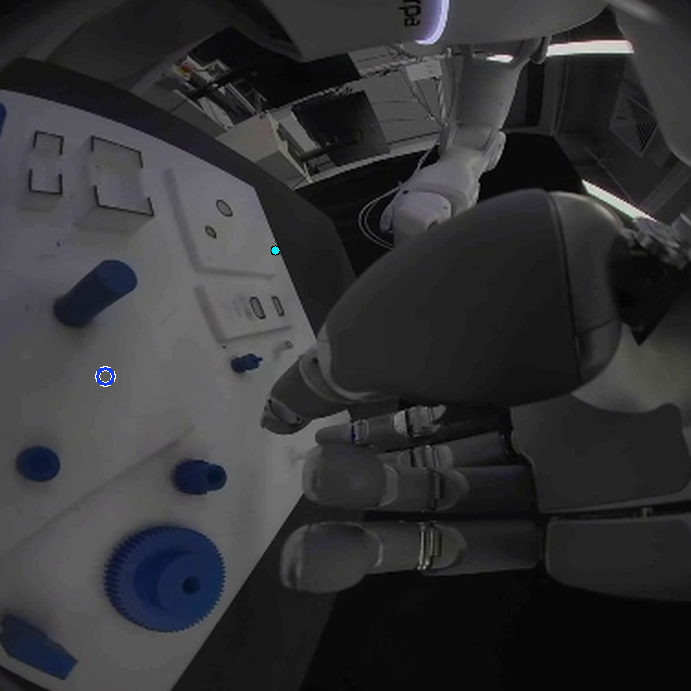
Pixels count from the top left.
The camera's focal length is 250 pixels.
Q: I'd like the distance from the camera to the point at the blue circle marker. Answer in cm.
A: 10.2 cm.
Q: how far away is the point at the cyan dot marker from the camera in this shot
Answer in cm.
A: I'd say 33.2 cm.
